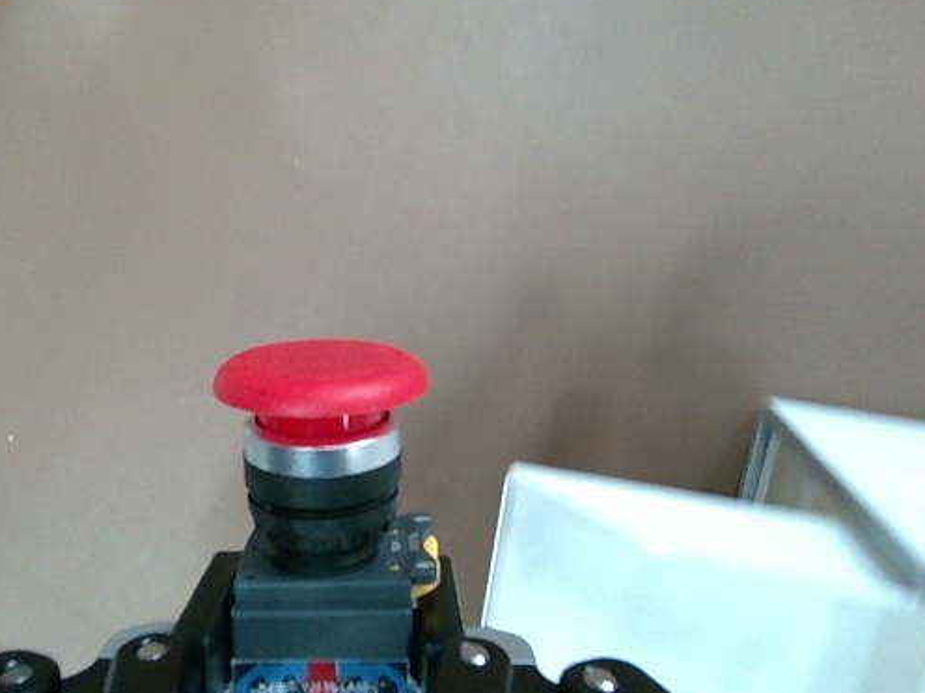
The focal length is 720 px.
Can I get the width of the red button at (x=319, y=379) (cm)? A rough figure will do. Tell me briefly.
About 4 centimeters across.
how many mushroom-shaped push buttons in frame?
Just one
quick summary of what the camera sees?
A red mushroom-head push button on a dark housing sits at the gripper, with white box-like objects at the lower right against a plain brownish-grey surface.
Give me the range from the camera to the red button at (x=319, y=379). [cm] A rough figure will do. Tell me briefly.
It's 13 centimeters away.
